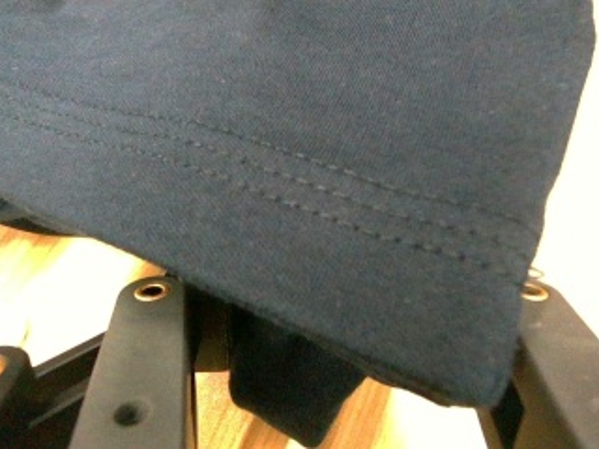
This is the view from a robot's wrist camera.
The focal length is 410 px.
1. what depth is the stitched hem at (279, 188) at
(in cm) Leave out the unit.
7
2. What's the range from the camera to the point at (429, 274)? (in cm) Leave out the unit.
6
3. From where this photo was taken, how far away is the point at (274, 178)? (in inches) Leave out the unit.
3
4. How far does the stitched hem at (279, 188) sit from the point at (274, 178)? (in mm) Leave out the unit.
2
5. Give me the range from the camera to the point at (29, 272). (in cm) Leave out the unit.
11
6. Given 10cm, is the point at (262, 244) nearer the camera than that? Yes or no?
yes
